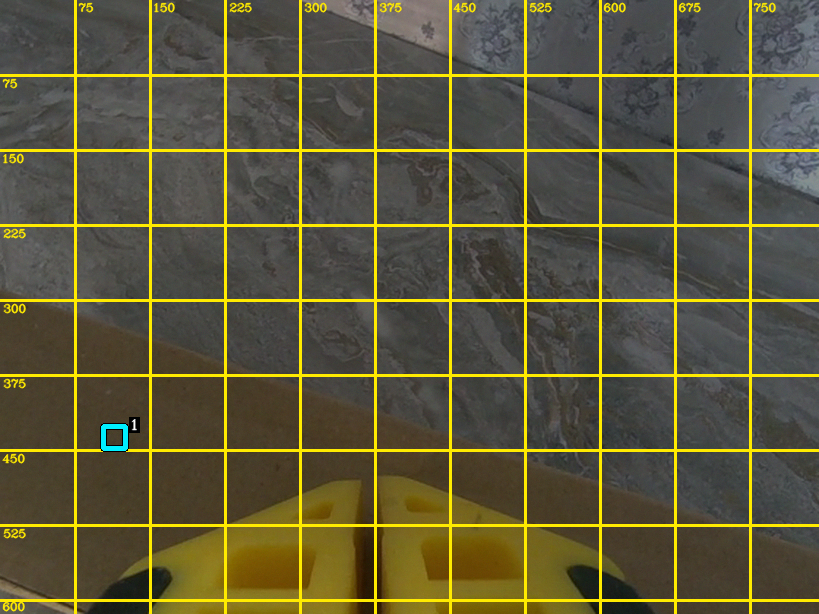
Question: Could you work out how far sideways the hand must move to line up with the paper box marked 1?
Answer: Left: 5.3 cm.

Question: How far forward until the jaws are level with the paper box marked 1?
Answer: Approximately 2.4 cm.

